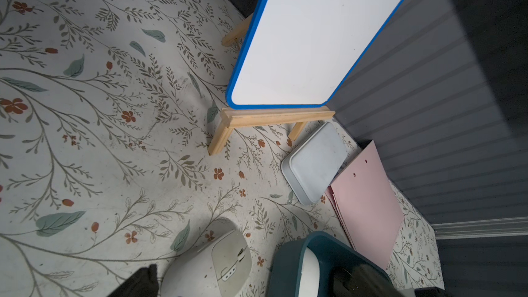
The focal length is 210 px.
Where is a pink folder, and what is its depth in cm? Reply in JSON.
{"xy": [361, 195], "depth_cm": 48.3}
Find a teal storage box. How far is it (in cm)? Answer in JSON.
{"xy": [334, 254], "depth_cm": 33.8}
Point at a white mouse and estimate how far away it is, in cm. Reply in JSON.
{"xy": [205, 277], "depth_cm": 20.5}
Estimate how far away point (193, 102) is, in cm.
30.4
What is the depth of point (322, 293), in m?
0.336
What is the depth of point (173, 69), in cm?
30.0
